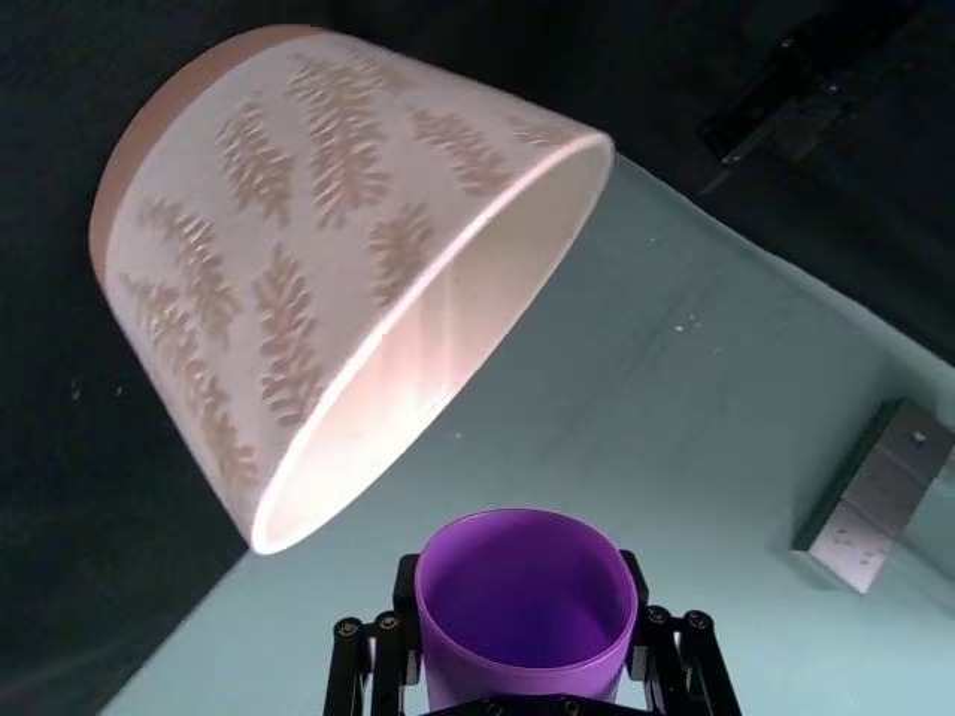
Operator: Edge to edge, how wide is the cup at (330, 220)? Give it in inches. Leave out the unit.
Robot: 3.6
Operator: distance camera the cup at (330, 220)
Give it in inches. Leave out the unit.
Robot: 3.9
